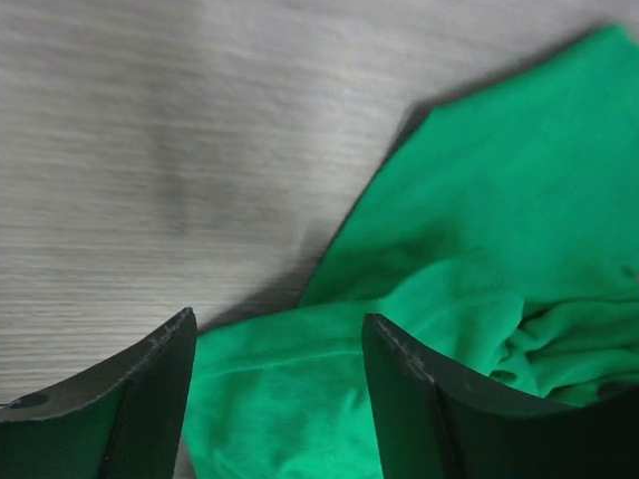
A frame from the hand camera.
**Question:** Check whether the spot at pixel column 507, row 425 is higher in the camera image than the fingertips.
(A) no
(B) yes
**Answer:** A

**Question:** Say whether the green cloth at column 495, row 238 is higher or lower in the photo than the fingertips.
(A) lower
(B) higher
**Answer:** B

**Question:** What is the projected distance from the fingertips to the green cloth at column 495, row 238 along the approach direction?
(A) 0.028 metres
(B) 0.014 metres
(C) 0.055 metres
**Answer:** C

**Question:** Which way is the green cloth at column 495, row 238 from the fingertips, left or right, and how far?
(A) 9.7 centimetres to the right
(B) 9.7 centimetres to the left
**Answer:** A

